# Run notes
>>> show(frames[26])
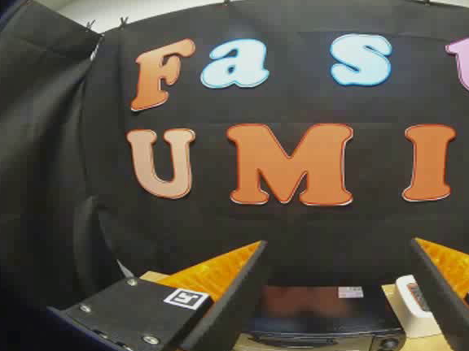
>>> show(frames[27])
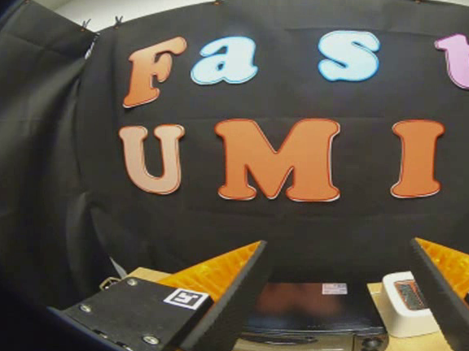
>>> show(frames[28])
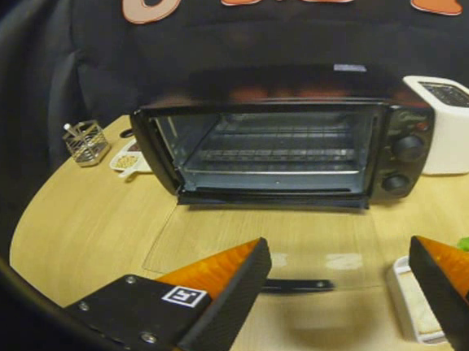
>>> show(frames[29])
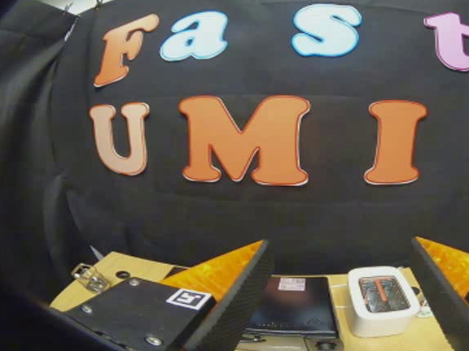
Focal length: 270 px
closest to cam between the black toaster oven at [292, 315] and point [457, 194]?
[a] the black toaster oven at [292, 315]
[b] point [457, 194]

a

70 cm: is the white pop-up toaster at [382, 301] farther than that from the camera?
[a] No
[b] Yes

a

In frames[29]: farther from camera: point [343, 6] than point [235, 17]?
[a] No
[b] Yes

a

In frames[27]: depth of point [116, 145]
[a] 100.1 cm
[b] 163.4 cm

a

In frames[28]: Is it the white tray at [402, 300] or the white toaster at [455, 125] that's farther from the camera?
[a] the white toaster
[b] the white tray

a

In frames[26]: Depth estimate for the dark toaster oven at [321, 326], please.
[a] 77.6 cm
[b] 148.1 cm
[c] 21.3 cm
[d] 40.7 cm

d

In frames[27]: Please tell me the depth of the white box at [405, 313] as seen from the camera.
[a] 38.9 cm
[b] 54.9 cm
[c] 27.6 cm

a

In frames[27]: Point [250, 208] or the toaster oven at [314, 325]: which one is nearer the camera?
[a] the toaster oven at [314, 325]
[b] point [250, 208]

a

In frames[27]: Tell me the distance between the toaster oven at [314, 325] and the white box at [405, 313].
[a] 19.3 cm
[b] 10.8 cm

a

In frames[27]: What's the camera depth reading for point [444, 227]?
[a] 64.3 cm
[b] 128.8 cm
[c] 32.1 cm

a

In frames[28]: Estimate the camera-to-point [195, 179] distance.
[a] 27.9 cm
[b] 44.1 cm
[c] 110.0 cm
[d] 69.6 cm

b

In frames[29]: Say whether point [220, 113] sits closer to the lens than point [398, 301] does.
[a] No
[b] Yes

a

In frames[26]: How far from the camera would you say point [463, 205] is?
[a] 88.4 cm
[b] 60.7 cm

b

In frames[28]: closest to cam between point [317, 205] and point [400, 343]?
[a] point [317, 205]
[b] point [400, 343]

b

